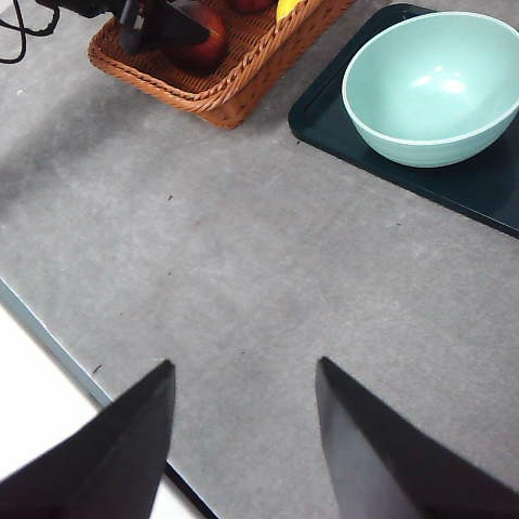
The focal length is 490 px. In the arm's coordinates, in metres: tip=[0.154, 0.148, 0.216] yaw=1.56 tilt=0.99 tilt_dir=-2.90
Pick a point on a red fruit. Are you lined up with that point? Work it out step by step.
Red fruit: at (199, 58)
Where the gripper would land, going straight down: (364, 487)
Error right in the image ≈ -0.100 m
Error up in the image ≈ 0.363 m
Image right, in the arm's axes = (cos(yaw), sin(yaw)) = (cos(1.56), sin(1.56)) = (0.011, 1.000)
Image up, in the arm's axes = (-sin(yaw), cos(yaw)) = (-1.000, 0.011)
Move = error right × image right + error up × image up = -0.100 × (0.011, 1.000) + 0.363 × (-1.000, 0.011) = (-0.364, -0.096) m
New position = tip + move = (0.154, 0.148) + (-0.364, -0.096) = (-0.210, 0.052) m
Length of the move = √((-0.364)² + (-0.096)²) = 0.376 m
Lined up (within 0.02 m)? 0.376 ≥ 0.02, so no
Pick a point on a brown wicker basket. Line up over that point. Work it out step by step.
Brown wicker basket: at (264, 48)
Where the gripper would land, going straight down: (364, 487)
Error right in the image ≈ -0.029 m
Error up in the image ≈ 0.314 m
Image right, in the arm's axes = (cos(yaw), sin(yaw)) = (cos(1.56), sin(1.56)) = (0.011, 1.000)
Image up, in the arm's axes = (-sin(yaw), cos(yaw)) = (-1.000, 0.011)
Move = error right × image right + error up × image up = -0.029 × (0.011, 1.000) + 0.314 × (-1.000, 0.011) = (-0.314, -0.026) m
New position = tip + move = (0.154, 0.148) + (-0.314, -0.026) = (-0.160, 0.122) m
Length of the move = √((-0.314)² + (-0.026)²) = 0.315 m
Already lined up (within 0.02 m)? 0.315 ≥ 0.02, so no
